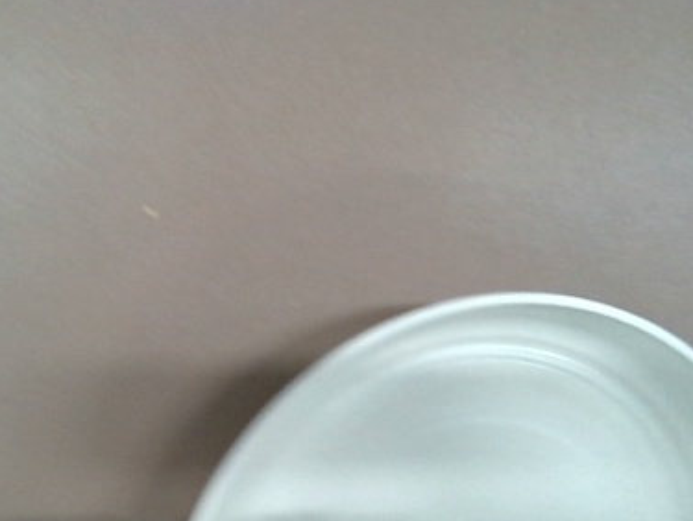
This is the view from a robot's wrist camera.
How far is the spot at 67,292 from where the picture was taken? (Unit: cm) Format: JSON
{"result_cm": 19.8}

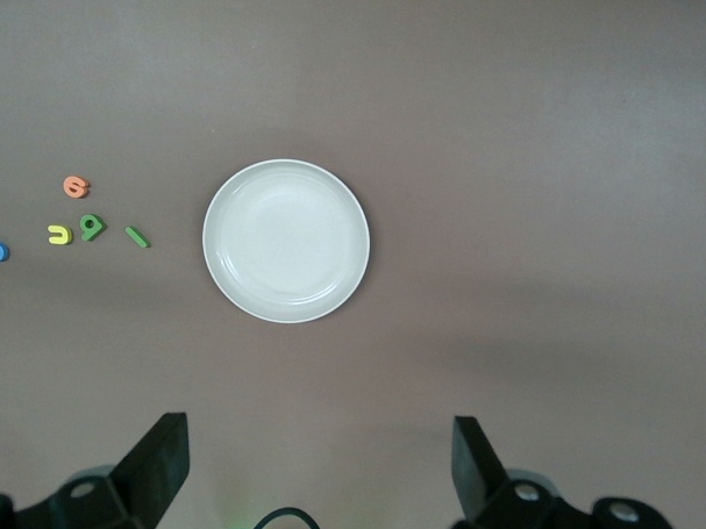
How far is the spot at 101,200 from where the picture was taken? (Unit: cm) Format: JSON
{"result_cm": 55.3}

